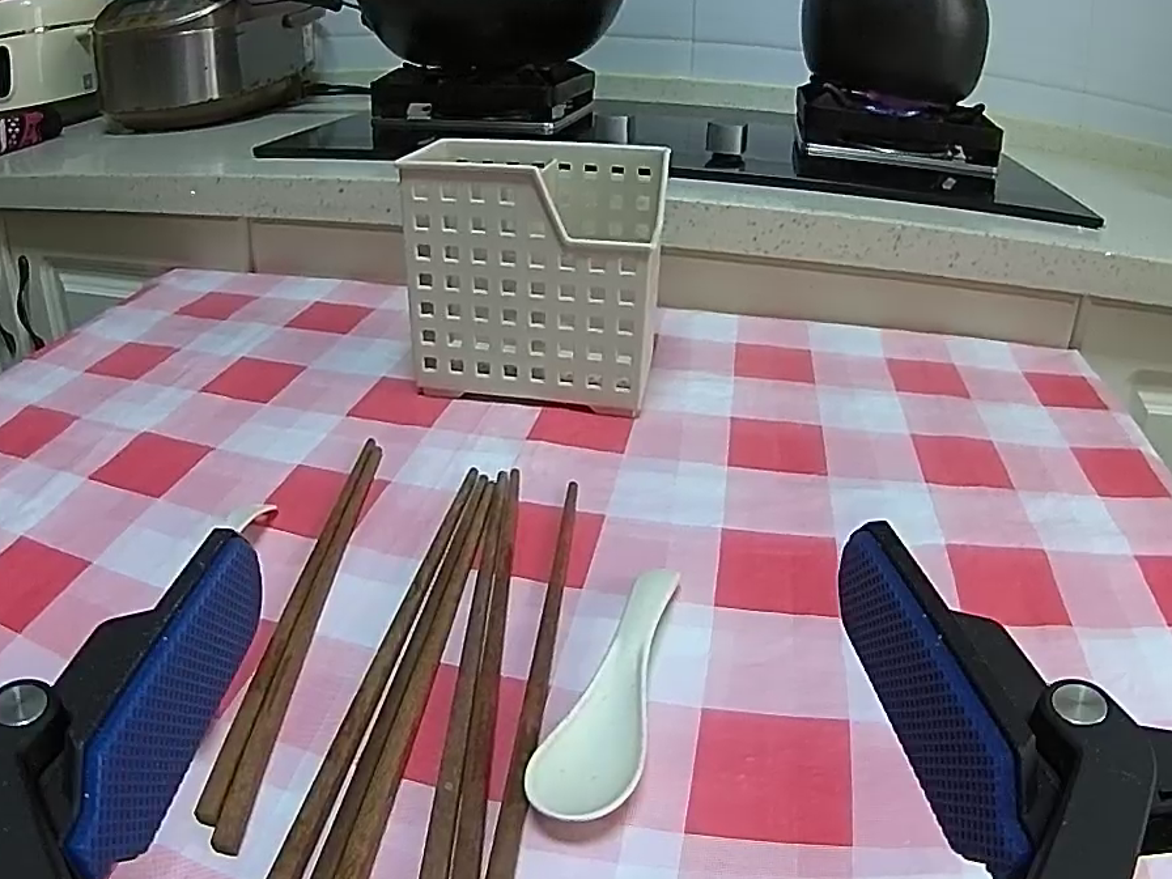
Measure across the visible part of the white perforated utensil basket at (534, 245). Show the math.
Real span ≈ 14.4 cm
Edges: (406, 259), (656, 281)
Span in pixels = √((656 − 406)² + (281 − 259)²) = 251 px
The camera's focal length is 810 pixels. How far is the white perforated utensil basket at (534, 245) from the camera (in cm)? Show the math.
Distance from the camera = focal length × real span ÷ span in pixels = 810 × 14.4 ÷ 251 = 46.5 cm
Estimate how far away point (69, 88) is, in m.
1.066
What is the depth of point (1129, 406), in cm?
57.6
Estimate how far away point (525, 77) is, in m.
0.832
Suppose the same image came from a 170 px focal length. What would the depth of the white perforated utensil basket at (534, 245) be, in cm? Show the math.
Distance from the camera = focal length × real span ÷ span in pixels = 170 × 14.4 ÷ 251 = 9.8 cm
